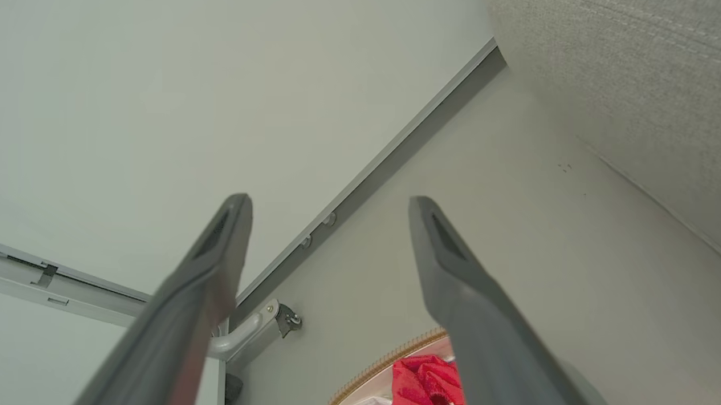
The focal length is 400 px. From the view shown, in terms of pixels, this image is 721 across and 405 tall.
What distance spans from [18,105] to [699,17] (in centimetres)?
79.6

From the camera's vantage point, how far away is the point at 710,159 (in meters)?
0.221

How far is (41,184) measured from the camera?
65.1 cm

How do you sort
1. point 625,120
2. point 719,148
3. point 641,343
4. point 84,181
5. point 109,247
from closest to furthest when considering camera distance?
point 719,148
point 625,120
point 641,343
point 84,181
point 109,247

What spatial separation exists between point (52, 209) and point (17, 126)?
184mm

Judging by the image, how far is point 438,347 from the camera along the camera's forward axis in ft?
1.488

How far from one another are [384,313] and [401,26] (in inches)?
19.26

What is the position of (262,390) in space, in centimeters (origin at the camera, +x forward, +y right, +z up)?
(87.4, -21.4, -41.4)

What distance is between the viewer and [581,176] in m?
0.563

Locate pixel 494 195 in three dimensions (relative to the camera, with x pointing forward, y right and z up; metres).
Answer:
(0.652, 0.211, 0.013)

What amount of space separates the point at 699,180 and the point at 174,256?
2.797 ft

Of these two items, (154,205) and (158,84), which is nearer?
(158,84)

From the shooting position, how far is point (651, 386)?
0.425 m

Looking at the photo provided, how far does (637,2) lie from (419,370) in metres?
0.383

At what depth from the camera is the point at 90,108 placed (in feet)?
1.939

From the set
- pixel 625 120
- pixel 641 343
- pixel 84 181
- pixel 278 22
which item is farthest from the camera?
pixel 84 181

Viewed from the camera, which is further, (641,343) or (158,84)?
(158,84)

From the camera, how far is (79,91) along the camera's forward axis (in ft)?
1.867

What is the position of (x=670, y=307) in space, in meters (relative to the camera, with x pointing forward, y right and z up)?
(0.440, 0.317, -0.107)

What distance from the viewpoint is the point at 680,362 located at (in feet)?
1.367

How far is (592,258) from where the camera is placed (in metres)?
0.512

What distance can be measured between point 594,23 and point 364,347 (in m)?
0.605
